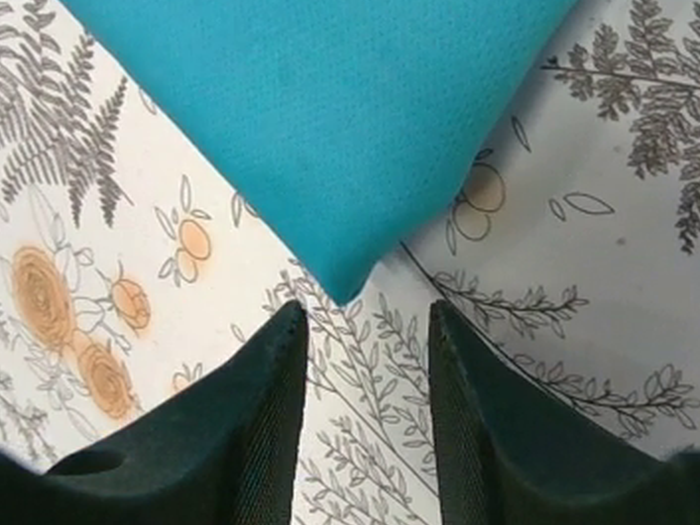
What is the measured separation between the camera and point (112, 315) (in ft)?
0.84

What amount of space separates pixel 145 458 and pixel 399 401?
0.11 metres

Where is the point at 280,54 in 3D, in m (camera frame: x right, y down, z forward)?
(-0.014, -0.043, 0.157)

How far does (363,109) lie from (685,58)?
58mm

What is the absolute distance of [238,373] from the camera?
10.6cm

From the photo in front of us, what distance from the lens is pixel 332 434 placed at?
0.666 feet

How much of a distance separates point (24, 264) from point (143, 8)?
14.2 centimetres

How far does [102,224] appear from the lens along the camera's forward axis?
24.5cm

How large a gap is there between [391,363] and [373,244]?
0.04m

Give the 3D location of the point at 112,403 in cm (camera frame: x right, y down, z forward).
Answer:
(-8.1, 4.8, 27.2)

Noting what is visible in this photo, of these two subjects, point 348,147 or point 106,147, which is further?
point 106,147

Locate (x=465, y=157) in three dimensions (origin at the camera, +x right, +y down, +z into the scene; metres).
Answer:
(0.022, -0.020, 0.145)

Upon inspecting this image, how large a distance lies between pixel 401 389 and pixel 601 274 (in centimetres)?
5.9

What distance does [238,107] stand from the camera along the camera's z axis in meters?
0.17

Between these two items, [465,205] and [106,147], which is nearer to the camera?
[465,205]

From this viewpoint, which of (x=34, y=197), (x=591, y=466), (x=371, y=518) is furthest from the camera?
(x=34, y=197)

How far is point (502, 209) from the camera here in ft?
0.49

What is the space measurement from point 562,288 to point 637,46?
4.7 centimetres

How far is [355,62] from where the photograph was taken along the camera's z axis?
0.483 ft

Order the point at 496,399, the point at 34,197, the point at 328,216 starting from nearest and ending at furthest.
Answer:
the point at 496,399 < the point at 328,216 < the point at 34,197

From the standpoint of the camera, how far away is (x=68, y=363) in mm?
285

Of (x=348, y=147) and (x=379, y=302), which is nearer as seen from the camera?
(x=348, y=147)

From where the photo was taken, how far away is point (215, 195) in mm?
206
